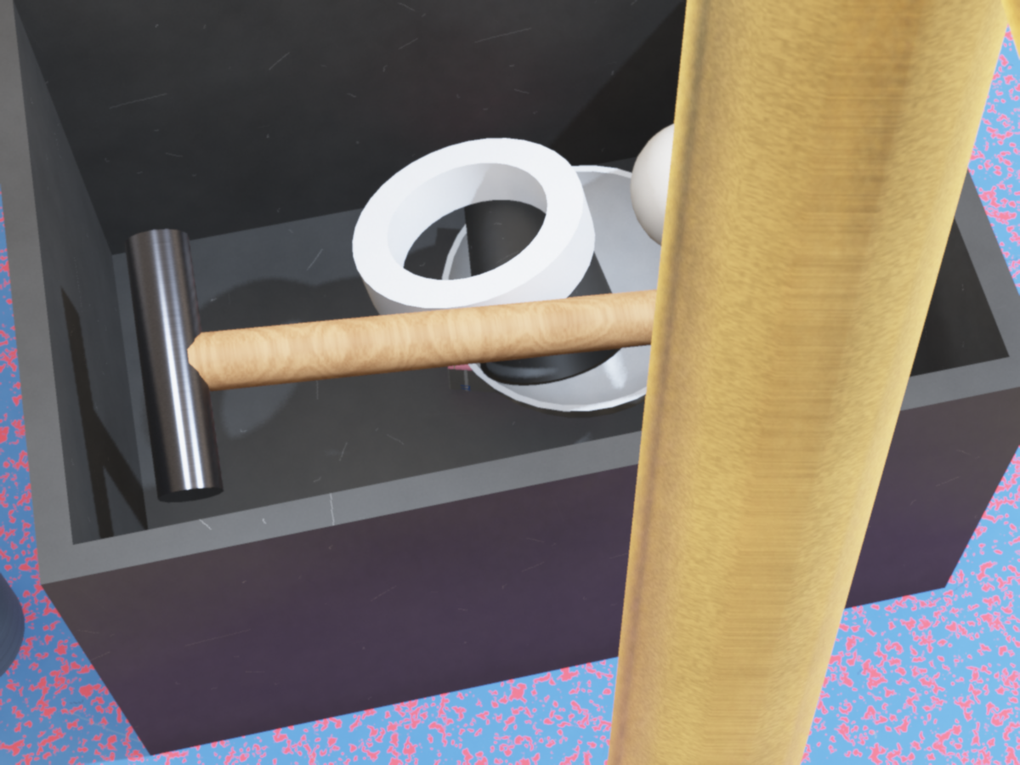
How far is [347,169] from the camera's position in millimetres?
989

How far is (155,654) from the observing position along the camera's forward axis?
2.524ft

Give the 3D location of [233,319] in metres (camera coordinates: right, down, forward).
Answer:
(-0.150, -0.034, 0.991)

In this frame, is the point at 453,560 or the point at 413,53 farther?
the point at 413,53

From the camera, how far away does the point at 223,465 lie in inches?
37.38

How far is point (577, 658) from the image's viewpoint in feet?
2.916

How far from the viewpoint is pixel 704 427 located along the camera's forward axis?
16.53 inches

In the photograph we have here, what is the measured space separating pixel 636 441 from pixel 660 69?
12.71 inches

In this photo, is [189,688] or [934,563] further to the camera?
[934,563]

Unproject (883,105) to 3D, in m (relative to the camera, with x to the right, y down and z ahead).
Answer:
(0.068, -0.051, 0.334)

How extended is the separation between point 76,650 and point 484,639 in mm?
215

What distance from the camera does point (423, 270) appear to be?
39.52 inches

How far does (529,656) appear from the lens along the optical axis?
872 millimetres

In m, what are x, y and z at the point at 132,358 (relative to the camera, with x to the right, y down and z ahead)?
(-0.203, -0.013, 0.980)

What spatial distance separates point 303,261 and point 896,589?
1.195 ft

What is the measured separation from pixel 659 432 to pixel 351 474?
520mm

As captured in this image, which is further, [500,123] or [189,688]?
[500,123]

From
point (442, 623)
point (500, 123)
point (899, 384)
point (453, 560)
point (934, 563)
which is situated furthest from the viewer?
point (500, 123)

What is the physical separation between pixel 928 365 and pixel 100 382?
1.262ft

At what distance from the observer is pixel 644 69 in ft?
3.174

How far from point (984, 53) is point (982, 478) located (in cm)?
48.4

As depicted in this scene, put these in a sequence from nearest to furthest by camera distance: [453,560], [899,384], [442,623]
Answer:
[899,384], [453,560], [442,623]

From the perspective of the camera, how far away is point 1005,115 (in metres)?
1.051
